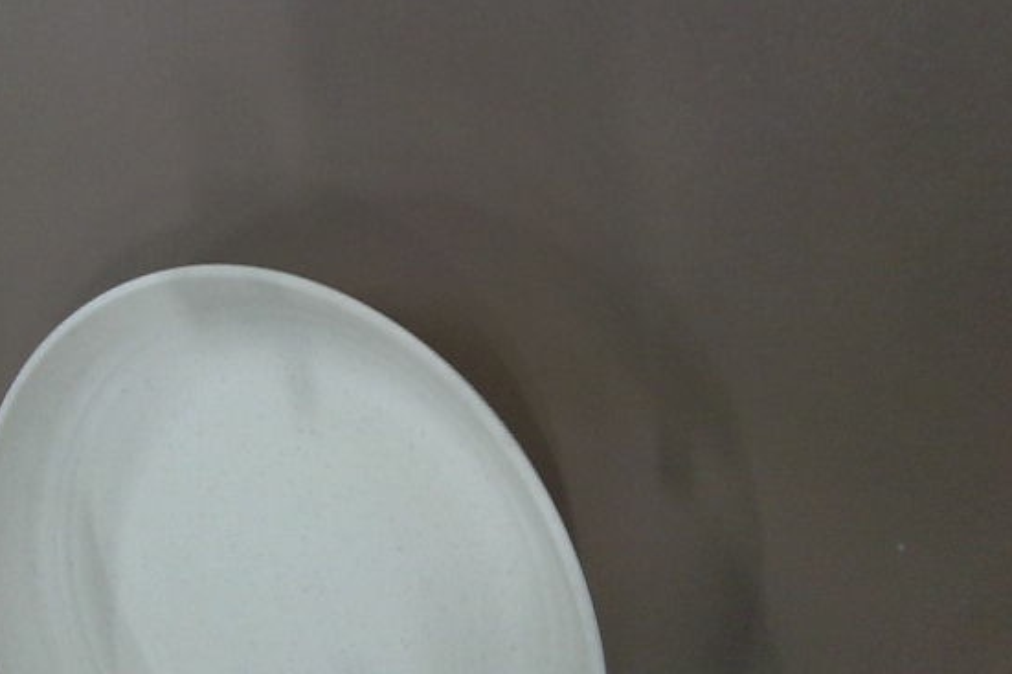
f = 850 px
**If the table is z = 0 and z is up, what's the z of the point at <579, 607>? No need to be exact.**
3 cm

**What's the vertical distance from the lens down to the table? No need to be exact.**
21 cm

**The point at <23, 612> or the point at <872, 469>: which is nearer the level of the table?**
the point at <872, 469>

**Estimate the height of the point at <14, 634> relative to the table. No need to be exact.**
2 cm

